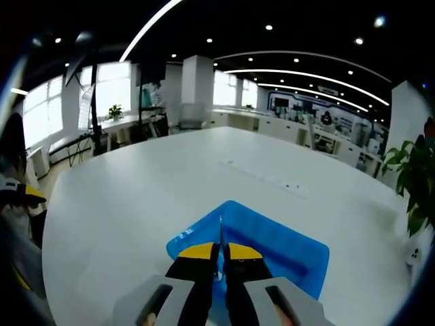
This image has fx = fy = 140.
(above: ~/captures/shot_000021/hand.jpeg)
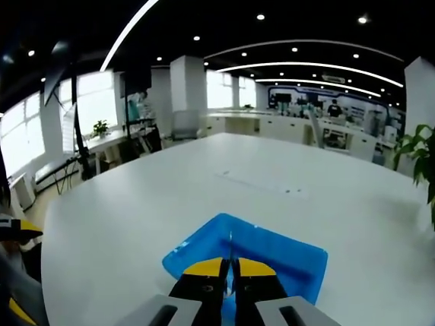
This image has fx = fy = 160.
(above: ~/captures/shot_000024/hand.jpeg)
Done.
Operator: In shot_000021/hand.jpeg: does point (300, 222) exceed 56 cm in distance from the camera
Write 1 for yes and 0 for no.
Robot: 0
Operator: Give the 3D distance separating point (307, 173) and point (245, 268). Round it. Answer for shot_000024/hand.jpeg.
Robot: approx 48 cm
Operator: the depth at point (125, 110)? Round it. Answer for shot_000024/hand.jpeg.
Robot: The depth is 145 cm.
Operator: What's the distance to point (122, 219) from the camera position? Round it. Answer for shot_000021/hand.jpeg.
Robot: Around 22 cm.
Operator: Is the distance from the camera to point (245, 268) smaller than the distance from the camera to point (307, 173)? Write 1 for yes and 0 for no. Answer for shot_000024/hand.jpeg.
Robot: 1
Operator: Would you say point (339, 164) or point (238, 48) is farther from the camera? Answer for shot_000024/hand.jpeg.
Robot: Farther: point (238, 48)
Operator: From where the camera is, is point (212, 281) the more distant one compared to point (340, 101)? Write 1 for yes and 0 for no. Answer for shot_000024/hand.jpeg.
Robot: 0
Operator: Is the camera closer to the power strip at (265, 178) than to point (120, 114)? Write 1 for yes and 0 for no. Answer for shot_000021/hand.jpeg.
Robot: 1
